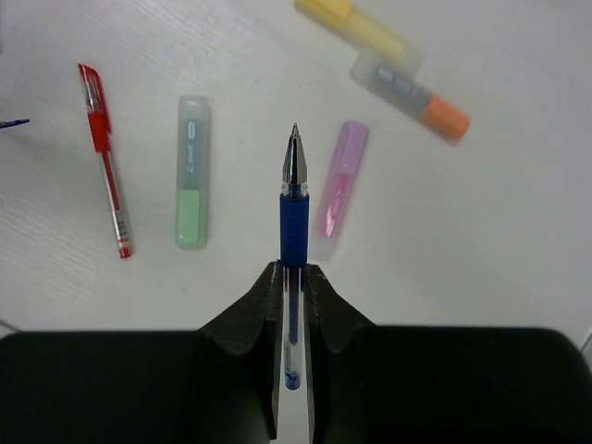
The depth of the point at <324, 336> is 7.3 cm.
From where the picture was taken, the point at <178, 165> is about 28.4 cm away.
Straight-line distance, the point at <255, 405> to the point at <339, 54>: 30.0 cm.
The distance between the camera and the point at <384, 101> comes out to 31.6 cm.
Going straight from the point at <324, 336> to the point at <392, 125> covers 28.0 cm.
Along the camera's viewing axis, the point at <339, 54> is 30.5 cm out.
